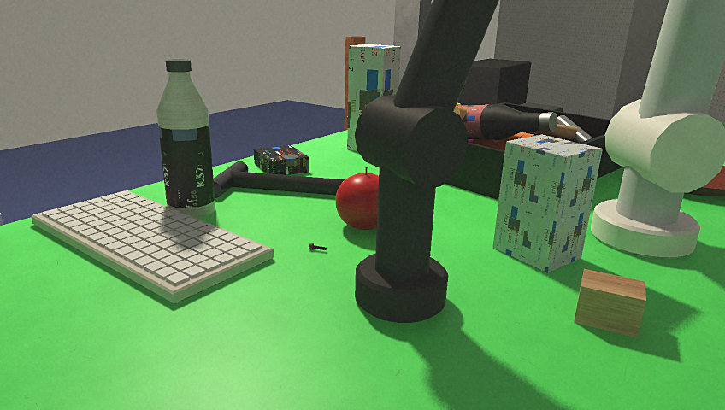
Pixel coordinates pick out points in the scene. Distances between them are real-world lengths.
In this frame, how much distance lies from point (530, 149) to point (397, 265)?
0.210 metres

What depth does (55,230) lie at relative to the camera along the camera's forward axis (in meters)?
0.630

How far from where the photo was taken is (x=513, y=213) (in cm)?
60.8

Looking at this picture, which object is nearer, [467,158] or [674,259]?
[674,259]

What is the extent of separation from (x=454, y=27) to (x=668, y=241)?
387mm

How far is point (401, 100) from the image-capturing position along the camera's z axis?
1.467 ft

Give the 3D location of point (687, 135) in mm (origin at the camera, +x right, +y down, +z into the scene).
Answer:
(359, -77, 583)

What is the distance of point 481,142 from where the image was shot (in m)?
0.950

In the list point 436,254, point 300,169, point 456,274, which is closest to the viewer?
point 456,274

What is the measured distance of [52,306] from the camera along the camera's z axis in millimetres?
495

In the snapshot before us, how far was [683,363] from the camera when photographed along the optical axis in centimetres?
44.1

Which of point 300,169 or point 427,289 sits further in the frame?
point 300,169

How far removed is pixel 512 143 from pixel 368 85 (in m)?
0.465

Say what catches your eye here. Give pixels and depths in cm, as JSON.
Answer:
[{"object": "hammer", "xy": [272, 181], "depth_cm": 80.4}, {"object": "box", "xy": [281, 161], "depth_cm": 88.3}, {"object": "bottle", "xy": [185, 143], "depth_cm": 66.9}]

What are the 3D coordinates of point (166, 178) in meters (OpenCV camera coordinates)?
(-0.258, -0.035, 0.693)

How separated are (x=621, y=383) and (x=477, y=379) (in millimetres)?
113

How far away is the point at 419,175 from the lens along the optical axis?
436 mm

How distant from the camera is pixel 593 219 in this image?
0.686 m
